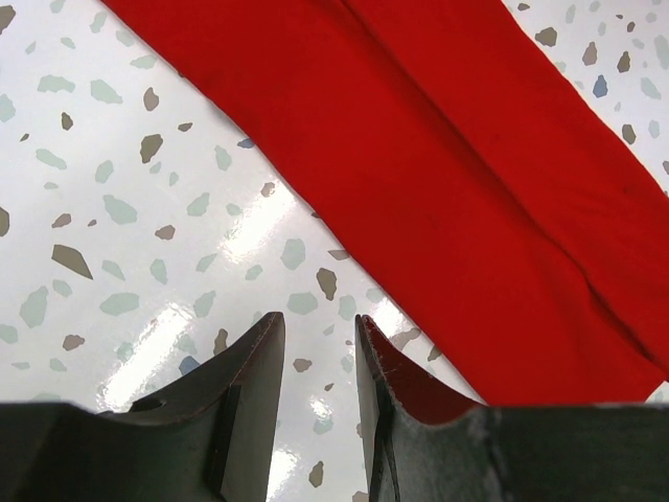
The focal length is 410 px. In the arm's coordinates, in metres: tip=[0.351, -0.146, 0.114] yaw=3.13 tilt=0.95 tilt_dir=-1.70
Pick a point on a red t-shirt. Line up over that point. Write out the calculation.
Red t-shirt: pixel (451, 179)
Going straight down, the gripper lands at: (299, 310)
Error right in the picture ≈ 0.102 m
Error up in the picture ≈ 0.087 m
Picture right, in the arm's axes = (cos(yaw), sin(yaw)) = (cos(3.13), sin(3.13)) = (-1.000, 0.012)
Picture up, in the arm's axes = (-sin(yaw), cos(yaw)) = (-0.012, -1.000)
Move = error right × picture right + error up × picture up = 0.102 × (-1.000, 0.012) + 0.087 × (-0.012, -1.000) = (-0.103, -0.086) m
New position = tip + move = (0.351, -0.146) + (-0.103, -0.086) = (0.248, -0.232) m
Distance to move = √((-0.103)² + (-0.086)²) = 0.134 m
Lined up to begin with (within 0.02 m)? 0.134 ≥ 0.02, so no
